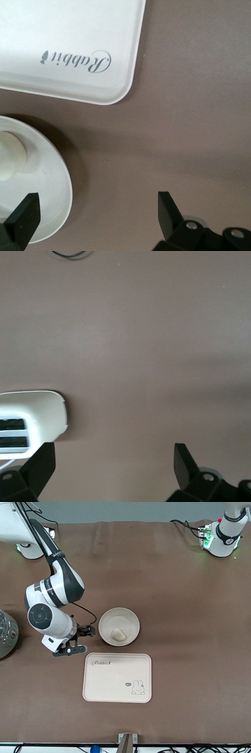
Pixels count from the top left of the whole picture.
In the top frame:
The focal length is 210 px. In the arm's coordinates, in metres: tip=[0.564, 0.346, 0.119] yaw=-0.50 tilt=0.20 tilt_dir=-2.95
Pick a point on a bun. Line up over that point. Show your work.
Bun: at (1, 156)
Where the gripper would land: (118, 142)
Gap right in the image ≈ -0.141 m
Gap up in the image ≈ -0.010 m
Image right, in the arm's axes = (cos(yaw), sin(yaw)) = (cos(-0.50), sin(-0.50)) = (0.878, -0.479)
Image up, in the arm's axes = (-sin(yaw), cos(yaw)) = (0.479, 0.878)
Move = gap right · image right + gap up · image up = -0.141 · (0.878, -0.479) + (-0.010) · (0.479, 0.878) = (-0.129, 0.059) m
Goal = tip + move = (0.564, 0.346) + (-0.129, 0.059) = (0.435, 0.405) m
Distance to move = √((-0.129)² + 0.059²) = 0.142 m
Already lined up (within 0.02 m)? 0.142 ≥ 0.02, so no
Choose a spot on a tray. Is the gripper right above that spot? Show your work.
Tray: at (35, 35)
Where the gripper would land: (118, 142)
Gap right in the image ≈ -0.100 m
Gap up in the image ≈ 0.135 m
Image right, in the arm's axes = (cos(yaw), sin(yaw)) = (cos(-0.50), sin(-0.50)) = (0.878, -0.479)
Image up, in the arm's axes = (-sin(yaw), cos(yaw)) = (0.479, 0.878)
Move = gap right · image right + gap up · image up = -0.100 · (0.878, -0.479) + 0.135 · (0.479, 0.878) = (-0.023, 0.166) m
Goal = tip + move = (0.564, 0.346) + (-0.023, 0.166) = (0.541, 0.512) m
Distance to move = √((-0.023)² + 0.166²) = 0.168 m
Lined up (within 0.02 m)? 0.168 ≥ 0.02, so no
